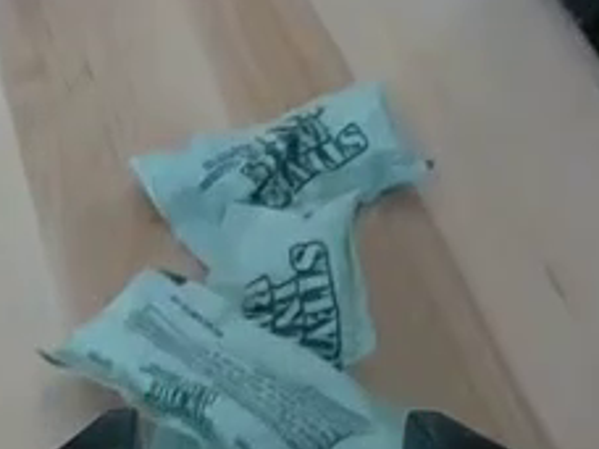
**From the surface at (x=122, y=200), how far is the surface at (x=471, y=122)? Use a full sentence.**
The surface at (x=122, y=200) and the surface at (x=471, y=122) are 8.2 centimeters apart.

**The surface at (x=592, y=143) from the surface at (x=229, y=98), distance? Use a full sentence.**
A straight line from the surface at (x=592, y=143) to the surface at (x=229, y=98) would be 8.3 centimeters long.

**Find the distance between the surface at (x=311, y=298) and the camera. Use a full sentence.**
The surface at (x=311, y=298) has a depth from the camera of 14.1 centimeters.

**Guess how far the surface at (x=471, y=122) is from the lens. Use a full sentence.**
As far as I can tell, the surface at (x=471, y=122) is 19.7 centimeters from the camera.

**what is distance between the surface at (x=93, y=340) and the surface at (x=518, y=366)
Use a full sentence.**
The distance from the surface at (x=93, y=340) to the surface at (x=518, y=366) is 8.1 centimeters.

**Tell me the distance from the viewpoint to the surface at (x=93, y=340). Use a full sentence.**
In this image, the depth of the surface at (x=93, y=340) is roughly 13.3 centimeters.

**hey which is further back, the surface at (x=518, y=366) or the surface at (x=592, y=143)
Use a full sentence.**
In terms of distance to the camera, between the surface at (x=518, y=366) and the surface at (x=592, y=143) the larger belongs to the surface at (x=592, y=143).

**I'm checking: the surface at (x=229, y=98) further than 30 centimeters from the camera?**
No.

